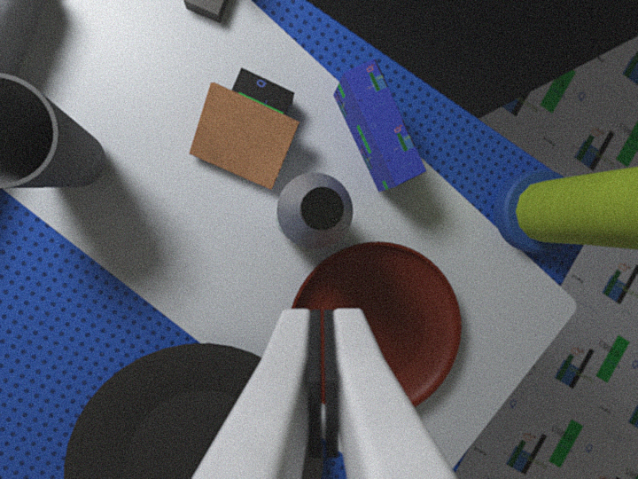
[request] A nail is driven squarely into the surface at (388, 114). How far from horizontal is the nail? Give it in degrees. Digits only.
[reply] 90
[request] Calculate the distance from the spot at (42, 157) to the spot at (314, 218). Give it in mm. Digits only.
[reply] 279
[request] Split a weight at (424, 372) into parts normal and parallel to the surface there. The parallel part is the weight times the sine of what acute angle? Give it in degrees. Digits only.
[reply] 22
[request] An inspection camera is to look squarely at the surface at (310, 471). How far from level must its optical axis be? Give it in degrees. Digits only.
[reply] 77
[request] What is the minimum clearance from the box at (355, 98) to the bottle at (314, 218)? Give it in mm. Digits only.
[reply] 50
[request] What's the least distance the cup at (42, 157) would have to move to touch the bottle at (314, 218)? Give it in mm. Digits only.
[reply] 158
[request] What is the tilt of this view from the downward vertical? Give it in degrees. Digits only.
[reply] 7
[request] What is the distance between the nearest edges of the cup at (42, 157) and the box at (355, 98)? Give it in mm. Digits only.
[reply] 226
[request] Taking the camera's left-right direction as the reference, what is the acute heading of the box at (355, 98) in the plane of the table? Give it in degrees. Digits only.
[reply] 64
